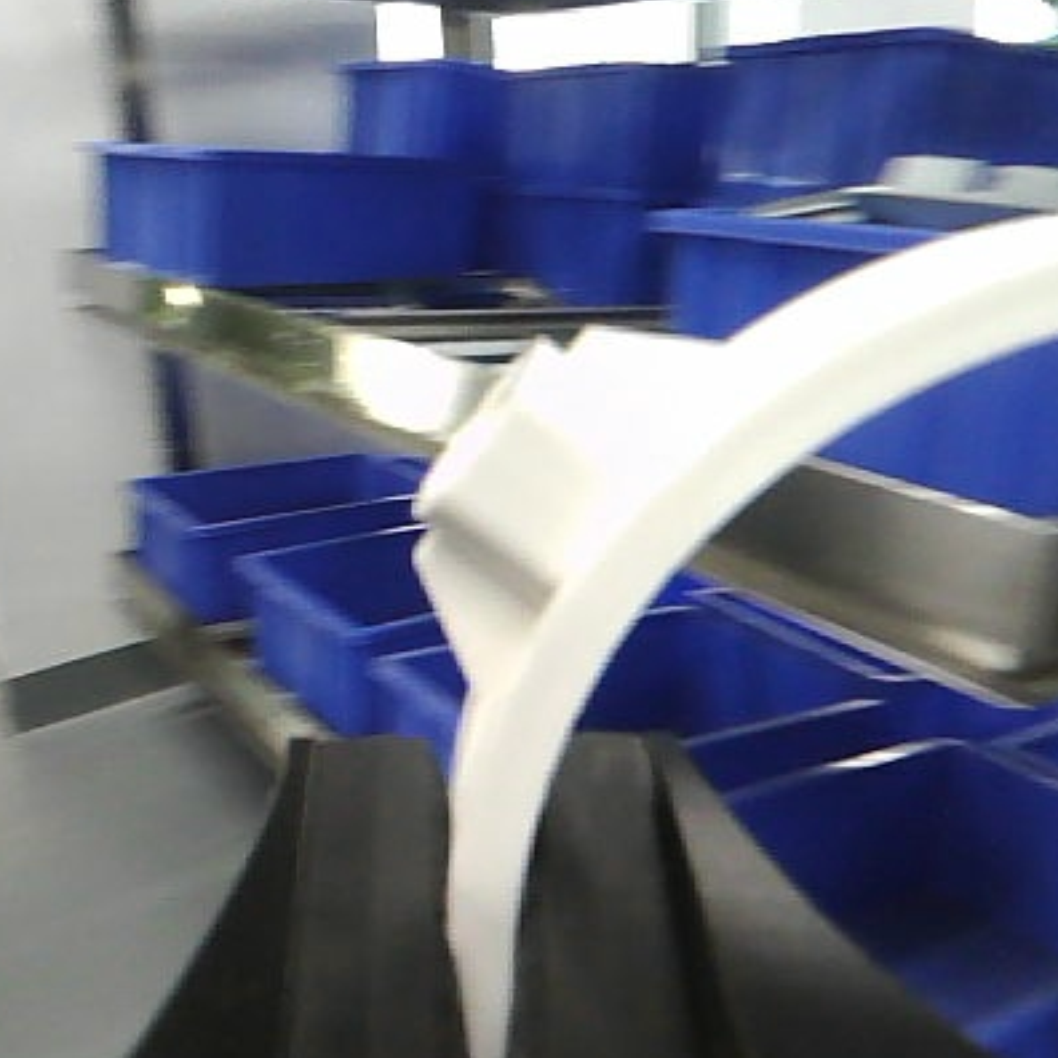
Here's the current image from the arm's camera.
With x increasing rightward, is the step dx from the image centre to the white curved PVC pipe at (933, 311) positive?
yes
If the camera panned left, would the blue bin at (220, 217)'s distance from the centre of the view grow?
no
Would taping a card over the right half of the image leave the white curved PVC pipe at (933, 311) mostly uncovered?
no
